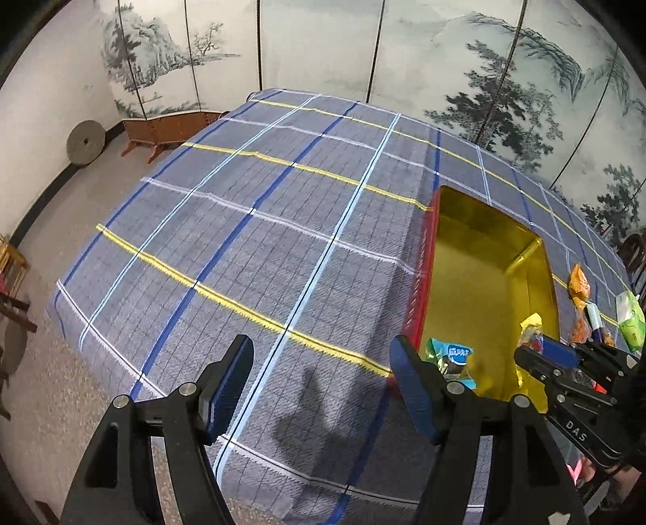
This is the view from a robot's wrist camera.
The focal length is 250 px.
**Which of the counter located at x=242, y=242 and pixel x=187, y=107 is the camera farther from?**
pixel x=187, y=107

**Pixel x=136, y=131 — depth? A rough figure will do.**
51 inches

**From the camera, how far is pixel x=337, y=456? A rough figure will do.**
6 inches

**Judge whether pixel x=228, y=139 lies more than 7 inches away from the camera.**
yep

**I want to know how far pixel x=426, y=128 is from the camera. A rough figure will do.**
18 inches

